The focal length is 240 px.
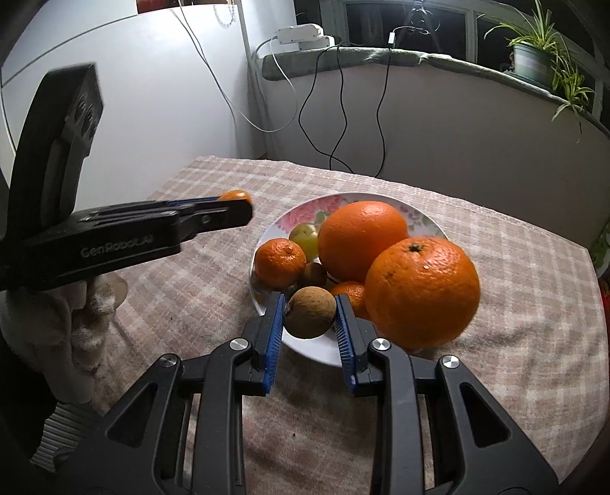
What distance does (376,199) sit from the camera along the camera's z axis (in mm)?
239

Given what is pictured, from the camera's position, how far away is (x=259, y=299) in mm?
171

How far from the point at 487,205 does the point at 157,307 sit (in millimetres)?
721

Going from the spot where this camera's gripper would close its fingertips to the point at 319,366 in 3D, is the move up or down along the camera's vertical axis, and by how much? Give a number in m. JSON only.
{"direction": "down", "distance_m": 0.056}

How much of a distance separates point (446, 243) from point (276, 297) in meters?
0.101

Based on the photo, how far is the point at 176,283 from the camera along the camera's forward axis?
0.744 feet

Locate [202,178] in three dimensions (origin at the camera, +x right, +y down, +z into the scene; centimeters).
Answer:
(-19.3, -11.6, 39.5)

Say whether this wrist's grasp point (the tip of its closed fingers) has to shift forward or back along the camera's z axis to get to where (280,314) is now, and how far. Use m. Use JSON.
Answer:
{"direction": "back", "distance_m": 0.027}

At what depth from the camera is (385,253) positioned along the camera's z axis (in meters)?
0.140

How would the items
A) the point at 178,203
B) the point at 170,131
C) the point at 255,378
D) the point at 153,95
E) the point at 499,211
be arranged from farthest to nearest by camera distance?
1. the point at 499,211
2. the point at 170,131
3. the point at 153,95
4. the point at 178,203
5. the point at 255,378

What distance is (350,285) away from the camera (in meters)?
0.161

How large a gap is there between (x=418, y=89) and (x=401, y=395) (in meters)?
0.557

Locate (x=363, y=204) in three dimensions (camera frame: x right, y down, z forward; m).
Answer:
(0.044, -0.028, 0.177)

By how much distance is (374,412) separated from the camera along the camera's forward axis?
125 millimetres

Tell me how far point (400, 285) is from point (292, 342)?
7.9cm

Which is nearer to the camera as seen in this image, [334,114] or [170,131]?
[170,131]

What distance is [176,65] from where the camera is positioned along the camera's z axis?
0.347 m

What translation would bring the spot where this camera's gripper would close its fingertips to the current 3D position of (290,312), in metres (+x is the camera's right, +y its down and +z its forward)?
(-0.009, -0.002, -0.021)

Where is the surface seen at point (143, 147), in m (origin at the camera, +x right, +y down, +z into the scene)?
(-0.332, -0.188, 0.365)

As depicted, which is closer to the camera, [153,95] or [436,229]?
[436,229]

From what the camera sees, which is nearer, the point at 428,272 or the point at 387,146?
the point at 428,272

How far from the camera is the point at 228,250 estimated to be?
256 millimetres

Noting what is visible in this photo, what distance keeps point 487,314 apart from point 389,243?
12.4 centimetres

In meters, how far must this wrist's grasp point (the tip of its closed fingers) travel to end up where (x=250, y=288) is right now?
0.064

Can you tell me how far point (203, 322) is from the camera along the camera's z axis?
0.190 m

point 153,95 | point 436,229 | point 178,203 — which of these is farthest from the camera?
point 153,95

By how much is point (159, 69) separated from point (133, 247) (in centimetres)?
49.8
